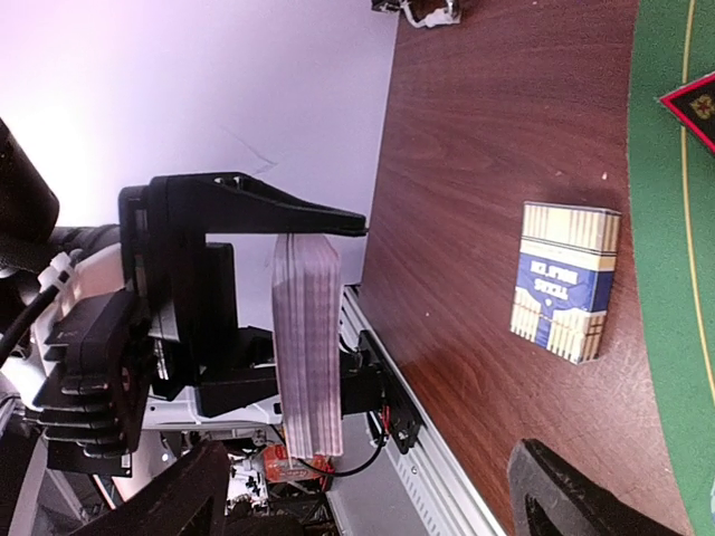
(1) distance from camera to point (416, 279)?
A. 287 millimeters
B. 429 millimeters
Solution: B. 429 millimeters
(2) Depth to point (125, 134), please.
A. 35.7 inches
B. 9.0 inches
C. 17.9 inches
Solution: C. 17.9 inches
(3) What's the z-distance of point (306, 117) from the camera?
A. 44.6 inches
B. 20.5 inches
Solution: B. 20.5 inches
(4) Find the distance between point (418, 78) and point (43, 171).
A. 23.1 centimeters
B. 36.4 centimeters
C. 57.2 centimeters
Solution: C. 57.2 centimeters
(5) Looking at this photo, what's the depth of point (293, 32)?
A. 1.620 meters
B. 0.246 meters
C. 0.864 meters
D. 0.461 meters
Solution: D. 0.461 meters
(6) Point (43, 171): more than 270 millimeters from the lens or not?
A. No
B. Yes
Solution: B. Yes
